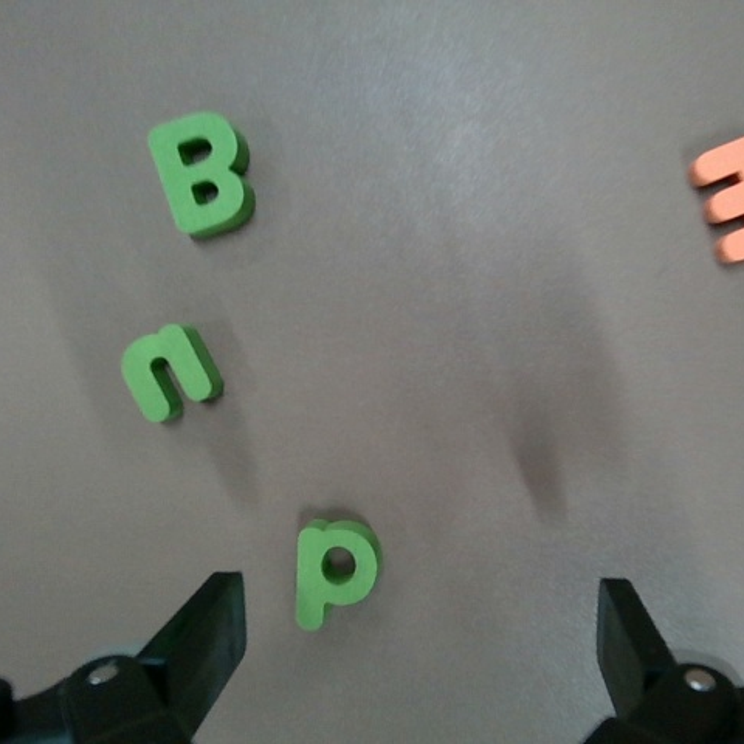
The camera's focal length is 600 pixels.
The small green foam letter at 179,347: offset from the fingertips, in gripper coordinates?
7.2 cm left, 7.0 cm up, 1.7 cm forward
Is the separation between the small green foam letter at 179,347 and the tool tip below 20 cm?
yes
